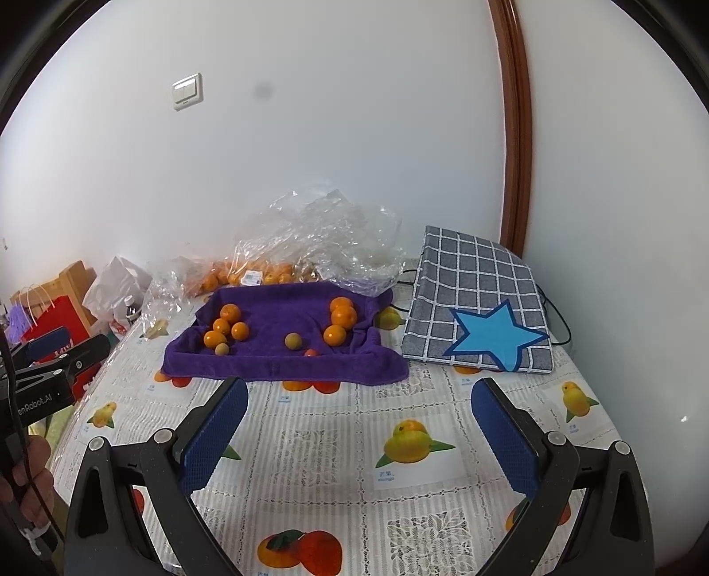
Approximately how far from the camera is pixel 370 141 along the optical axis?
54.8 centimetres

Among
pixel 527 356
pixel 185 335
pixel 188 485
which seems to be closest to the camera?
pixel 188 485

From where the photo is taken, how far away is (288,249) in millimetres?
610

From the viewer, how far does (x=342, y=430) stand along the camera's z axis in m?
0.30

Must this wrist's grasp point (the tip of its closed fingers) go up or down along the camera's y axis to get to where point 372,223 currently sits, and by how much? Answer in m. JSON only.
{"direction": "up", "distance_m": 0.178}

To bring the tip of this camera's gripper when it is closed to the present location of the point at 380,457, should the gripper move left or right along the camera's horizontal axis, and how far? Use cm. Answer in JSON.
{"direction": "right", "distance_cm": 2.2}

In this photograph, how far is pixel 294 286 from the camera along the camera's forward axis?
527 mm

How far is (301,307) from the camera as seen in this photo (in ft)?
1.68

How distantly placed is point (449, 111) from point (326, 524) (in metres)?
0.77

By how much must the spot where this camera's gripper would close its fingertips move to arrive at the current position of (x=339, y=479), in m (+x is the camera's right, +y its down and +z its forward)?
(-0.022, 0.150, 0.113)

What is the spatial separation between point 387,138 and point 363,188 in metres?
0.14

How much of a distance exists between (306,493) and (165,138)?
82.3cm

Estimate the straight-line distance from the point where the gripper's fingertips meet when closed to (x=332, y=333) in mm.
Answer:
281

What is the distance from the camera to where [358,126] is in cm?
52.9

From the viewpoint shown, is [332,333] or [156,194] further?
[156,194]

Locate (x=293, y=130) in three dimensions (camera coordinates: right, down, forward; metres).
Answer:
(-0.152, -0.393, 0.524)

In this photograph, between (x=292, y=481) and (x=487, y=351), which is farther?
(x=487, y=351)

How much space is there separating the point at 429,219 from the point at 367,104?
0.32m

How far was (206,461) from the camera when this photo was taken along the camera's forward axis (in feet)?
0.22

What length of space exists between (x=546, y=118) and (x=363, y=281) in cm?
55.9

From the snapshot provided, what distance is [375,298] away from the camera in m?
0.47

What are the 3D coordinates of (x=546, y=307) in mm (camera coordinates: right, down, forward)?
(432, 13, 528)

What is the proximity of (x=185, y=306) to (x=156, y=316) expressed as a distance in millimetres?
73

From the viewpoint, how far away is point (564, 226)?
437 millimetres

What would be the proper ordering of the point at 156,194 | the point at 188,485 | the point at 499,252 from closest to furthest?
1. the point at 188,485
2. the point at 499,252
3. the point at 156,194

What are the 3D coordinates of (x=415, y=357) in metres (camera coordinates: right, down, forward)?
(0.079, 0.079, 0.373)

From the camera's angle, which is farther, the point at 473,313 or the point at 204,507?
the point at 473,313
